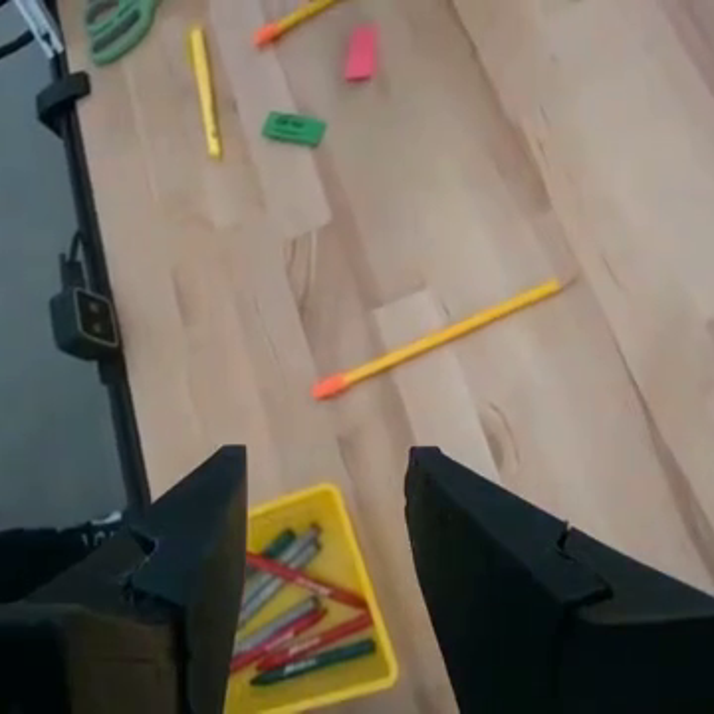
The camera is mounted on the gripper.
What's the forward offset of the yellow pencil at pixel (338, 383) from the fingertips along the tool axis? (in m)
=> around 0.312 m
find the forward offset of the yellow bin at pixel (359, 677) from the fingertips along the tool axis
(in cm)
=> around 18.6 cm
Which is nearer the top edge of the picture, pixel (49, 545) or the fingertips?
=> the fingertips
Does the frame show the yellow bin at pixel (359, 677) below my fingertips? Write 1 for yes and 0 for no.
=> 1
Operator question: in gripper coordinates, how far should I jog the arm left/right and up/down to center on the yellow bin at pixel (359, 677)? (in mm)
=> 40 mm to the right and 244 mm down
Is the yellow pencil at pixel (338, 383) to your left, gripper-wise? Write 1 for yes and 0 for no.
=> 0
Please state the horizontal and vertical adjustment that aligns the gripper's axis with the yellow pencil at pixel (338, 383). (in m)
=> 0.034 m to the right and 0.113 m down
